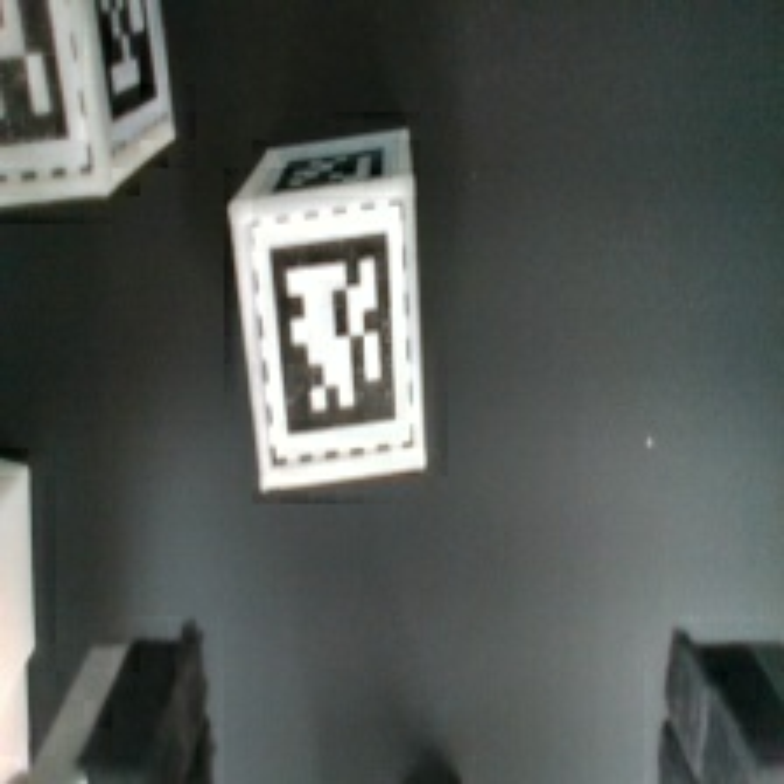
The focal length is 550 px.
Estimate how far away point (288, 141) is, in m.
0.120
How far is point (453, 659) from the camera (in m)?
0.149
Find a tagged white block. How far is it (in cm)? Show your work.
Position in the image: (323, 232)
Edges: (244, 319), (419, 302)
Size in pixels = √((419 − 244)² + (319 − 302)²) = 176 px
True size ≈ 3.0 cm
Distance from the camera = focal length × true size / size in pixels = 550 × 3.0 / 176 = 9.4 cm
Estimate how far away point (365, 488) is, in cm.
13.8
